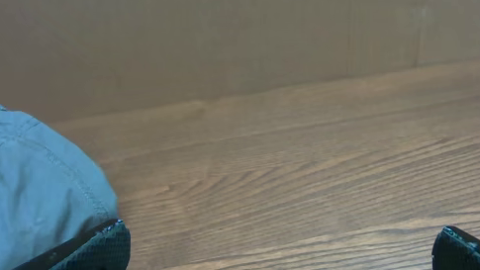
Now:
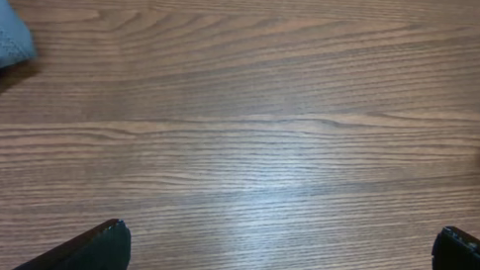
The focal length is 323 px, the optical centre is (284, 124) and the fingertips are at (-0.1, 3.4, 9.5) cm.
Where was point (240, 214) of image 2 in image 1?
out of view
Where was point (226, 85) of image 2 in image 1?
[279, 218]
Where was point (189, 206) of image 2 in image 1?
out of view
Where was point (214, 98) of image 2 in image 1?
[269, 230]
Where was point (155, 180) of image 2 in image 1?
out of view
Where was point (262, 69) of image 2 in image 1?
[311, 199]
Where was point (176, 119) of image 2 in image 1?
[234, 254]
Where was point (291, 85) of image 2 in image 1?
[342, 207]
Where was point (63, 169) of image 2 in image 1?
out of view
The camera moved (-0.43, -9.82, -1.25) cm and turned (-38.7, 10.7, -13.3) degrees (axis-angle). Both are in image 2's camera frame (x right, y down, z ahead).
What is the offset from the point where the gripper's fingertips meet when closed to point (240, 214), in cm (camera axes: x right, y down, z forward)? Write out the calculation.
Match in image 1: out of view, so can't triangulate
Estimated depth ≈ 27.9 cm
Right of the camera = (x - centre x) * depth / focal length = (240 - 284) * 27.9 / 323 = -3.8 cm
Down from the camera = (y - centre y) * depth / focal length = (214 - 124) * 27.9 / 323 = 7.8 cm
From the fingertips = (right, down, depth) - fingertips = (-3.8, 7.8, 27.9) - (-0.1, 3.4, 9.5) = (-3.7, 4.4, 18.4) cm
Would closing now pinch that exact spot? no
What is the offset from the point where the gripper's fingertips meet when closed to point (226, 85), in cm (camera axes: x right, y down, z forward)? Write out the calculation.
Match in image 1: (279, 218)
Lens distortion: small
With the camera's turn undone = (279, 218) rotated by (38.7, -10.7, 13.3) degrees = (219, -21)
Shift in y = -21 - 85 = -106 px
Pixels from centre = -21 - 124 = -145 px
Depth = (focal length * move down - pixels from centre * move ahead) / shift = (323 * (-9.82) - (-145) * (-1.25)) / (-106) = (-3171.86 - 181.25) / (-106) = -3353.11 / (-106) = 31.6 cm
Right of the camera = (x - centre x) * depth / focal length = (226 - 284) * 31.6 / 323 = -5.7 cm
Down from the camera = (y - centre y) * depth / focal length = (85 - 124) * 31.6 / 323 = -3.8 cm
From the fingertips = (right, down, depth) - fingertips = (-5.7, -3.8, 31.6) - (-0.1, 3.4, 9.5) = (-5.6, -7.2, 22.1) cm
Would closing now pinch that exact spot? no
